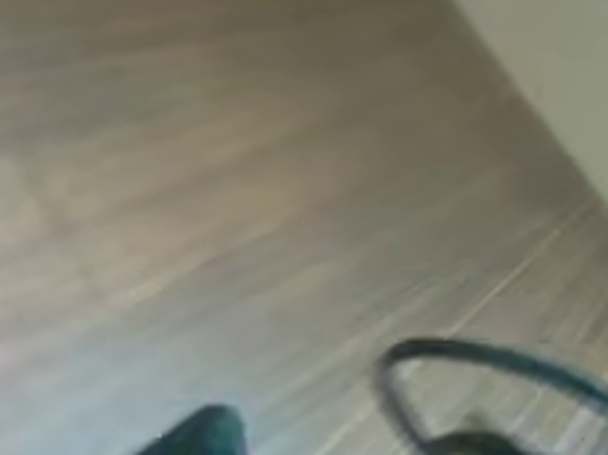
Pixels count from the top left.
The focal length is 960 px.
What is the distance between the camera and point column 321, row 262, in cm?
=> 61.6 centimetres
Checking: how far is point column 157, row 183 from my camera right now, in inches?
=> 22.7 inches
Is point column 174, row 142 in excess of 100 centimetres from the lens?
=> no
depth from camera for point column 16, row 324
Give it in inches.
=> 19.3 inches
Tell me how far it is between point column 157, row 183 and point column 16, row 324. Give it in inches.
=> 4.7 inches
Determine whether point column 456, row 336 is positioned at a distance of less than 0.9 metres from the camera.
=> yes
